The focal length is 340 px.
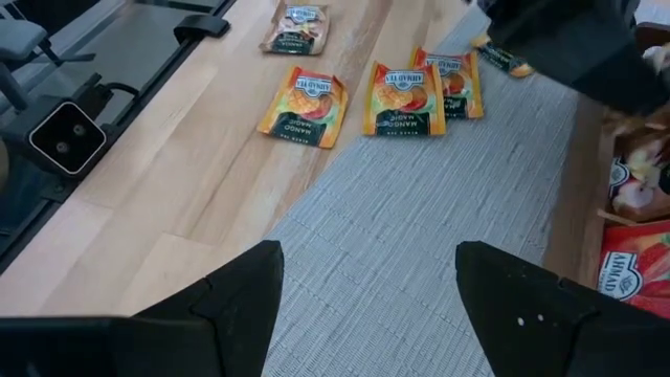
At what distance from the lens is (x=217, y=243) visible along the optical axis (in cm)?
23.1

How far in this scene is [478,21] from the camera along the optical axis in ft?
1.137

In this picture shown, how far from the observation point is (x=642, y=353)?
0.048 meters

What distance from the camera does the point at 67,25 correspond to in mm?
1806

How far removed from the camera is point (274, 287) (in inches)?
3.64

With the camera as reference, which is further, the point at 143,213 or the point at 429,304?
the point at 143,213

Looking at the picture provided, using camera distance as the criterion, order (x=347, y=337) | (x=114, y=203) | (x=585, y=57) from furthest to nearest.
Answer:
(x=114, y=203) > (x=347, y=337) > (x=585, y=57)

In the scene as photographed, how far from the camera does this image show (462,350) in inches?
7.33

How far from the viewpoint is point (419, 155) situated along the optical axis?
26.0 cm

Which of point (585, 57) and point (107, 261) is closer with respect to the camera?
point (585, 57)

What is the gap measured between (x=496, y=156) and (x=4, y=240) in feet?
1.208

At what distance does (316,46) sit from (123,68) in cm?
172.3

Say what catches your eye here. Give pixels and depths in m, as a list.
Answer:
- grey mat (420, 241): 0.222 m

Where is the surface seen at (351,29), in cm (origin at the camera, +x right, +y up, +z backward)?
(1.4, 16.9, -35.6)

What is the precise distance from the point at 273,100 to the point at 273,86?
2.0 cm

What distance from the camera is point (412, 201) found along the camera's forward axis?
9.40 inches

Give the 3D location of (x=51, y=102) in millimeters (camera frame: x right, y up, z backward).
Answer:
(-207, 64, -242)

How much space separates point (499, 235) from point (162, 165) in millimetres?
258
